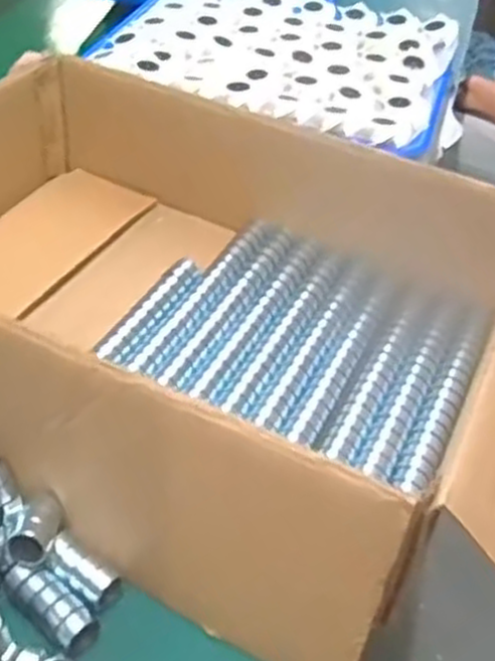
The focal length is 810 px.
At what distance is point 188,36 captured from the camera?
76.6cm

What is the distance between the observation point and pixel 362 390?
0.527m

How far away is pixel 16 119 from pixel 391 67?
13.61 inches

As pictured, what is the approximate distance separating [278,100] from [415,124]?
0.394ft

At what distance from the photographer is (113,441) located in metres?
0.417

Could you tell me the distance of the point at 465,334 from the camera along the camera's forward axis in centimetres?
57.1

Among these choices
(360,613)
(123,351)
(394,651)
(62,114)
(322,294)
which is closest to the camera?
(360,613)

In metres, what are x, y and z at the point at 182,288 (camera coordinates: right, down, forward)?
(-0.047, -0.031, 0.587)

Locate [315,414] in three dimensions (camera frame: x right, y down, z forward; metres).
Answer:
(0.042, 0.052, 0.508)

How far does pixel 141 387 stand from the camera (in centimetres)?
39.4

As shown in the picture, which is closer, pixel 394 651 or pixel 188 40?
pixel 188 40

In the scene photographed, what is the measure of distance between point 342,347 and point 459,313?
0.095m

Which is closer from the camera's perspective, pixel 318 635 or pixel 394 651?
pixel 318 635

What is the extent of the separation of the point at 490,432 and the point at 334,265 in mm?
245

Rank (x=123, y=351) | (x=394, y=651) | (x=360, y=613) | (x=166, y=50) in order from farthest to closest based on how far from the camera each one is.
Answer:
(x=394, y=651), (x=166, y=50), (x=123, y=351), (x=360, y=613)

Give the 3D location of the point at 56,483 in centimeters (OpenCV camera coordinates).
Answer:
(-10.5, 8.4, 45.0)

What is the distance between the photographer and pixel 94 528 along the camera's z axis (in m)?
0.449

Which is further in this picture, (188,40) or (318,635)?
(188,40)

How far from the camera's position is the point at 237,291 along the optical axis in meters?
0.589

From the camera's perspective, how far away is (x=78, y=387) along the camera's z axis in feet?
1.347

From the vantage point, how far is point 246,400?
1.677 ft

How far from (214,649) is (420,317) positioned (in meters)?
0.268

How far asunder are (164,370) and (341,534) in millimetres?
189
